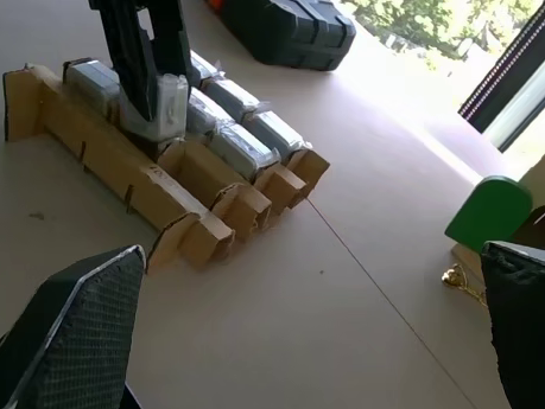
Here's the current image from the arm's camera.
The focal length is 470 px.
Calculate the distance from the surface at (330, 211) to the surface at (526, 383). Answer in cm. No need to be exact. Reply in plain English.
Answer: The Euclidean distance from the surface at (330, 211) to the surface at (526, 383) measures 33 cm.
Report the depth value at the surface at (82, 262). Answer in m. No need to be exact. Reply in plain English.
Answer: Along the camera's viewing axis, the surface at (82, 262) is 0.08 m out.
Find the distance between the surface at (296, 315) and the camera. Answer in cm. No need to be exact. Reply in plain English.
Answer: The surface at (296, 315) has a depth from the camera of 31 cm.
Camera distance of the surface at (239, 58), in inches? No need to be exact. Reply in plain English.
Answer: The depth of the surface at (239, 58) is 22 in.
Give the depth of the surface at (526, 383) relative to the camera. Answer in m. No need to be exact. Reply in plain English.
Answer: In this image, the depth of the surface at (526, 383) is roughly 0.08 m.
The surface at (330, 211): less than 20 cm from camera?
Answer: No
